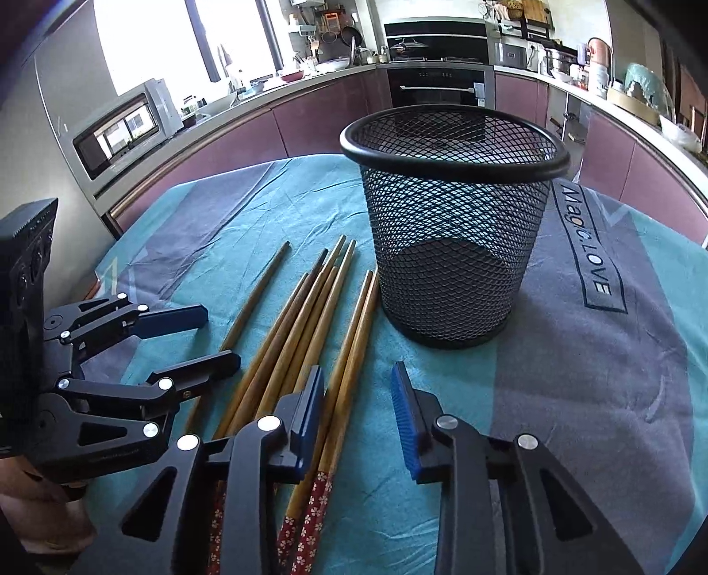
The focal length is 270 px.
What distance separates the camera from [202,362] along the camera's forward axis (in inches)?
4.85

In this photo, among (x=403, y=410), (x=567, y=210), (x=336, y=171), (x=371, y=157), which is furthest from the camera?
(x=336, y=171)

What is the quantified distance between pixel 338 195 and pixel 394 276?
0.158 metres

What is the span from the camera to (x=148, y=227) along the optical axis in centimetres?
31.8

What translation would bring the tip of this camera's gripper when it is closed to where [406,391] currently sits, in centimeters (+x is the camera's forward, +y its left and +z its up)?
(-3.1, -1.8, 0.4)

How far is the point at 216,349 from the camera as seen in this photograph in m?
0.155

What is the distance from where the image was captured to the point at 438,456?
2.72 inches

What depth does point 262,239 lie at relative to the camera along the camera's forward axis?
8.57 inches

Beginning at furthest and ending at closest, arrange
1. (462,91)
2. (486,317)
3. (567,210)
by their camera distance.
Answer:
(462,91) > (567,210) > (486,317)

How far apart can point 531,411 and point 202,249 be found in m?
0.285

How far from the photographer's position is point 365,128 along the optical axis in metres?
0.098

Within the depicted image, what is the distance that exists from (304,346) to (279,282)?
0.059 meters

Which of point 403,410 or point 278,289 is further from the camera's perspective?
point 278,289

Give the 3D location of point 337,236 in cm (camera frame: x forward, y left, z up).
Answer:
(20.0, 1.4, 5.3)

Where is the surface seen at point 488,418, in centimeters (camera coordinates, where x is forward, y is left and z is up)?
(10.4, -5.9, -5.0)

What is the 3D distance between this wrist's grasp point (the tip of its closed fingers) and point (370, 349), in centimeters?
1.8

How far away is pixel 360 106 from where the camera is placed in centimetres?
152.1

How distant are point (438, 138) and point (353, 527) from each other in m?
0.179

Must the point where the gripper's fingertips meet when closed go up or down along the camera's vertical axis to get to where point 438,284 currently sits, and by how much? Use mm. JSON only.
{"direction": "up", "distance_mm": 45}

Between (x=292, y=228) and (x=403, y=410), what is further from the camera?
(x=292, y=228)

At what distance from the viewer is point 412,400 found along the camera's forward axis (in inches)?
3.66

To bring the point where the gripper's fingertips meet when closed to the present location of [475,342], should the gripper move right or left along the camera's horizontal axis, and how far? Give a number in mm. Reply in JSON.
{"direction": "right", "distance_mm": 58}

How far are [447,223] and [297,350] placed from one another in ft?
0.329

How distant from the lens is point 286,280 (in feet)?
0.596

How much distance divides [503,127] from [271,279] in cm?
17.1

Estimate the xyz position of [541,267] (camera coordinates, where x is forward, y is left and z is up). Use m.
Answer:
(0.148, -0.122, 0.026)

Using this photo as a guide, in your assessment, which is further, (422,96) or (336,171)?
(422,96)
